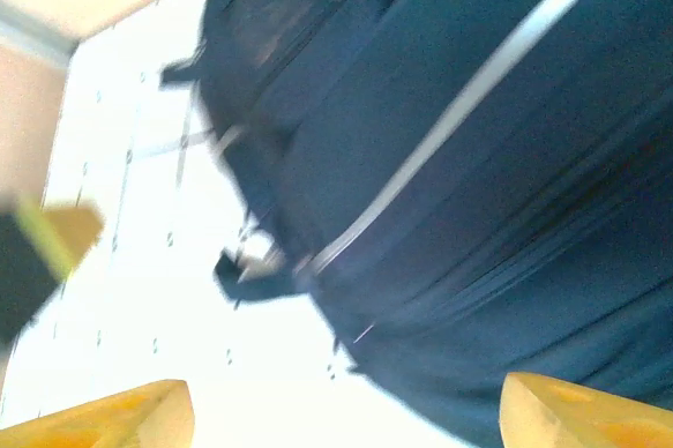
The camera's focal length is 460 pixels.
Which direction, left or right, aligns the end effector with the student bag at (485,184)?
right
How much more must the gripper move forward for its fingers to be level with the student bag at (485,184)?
~3.6 inches
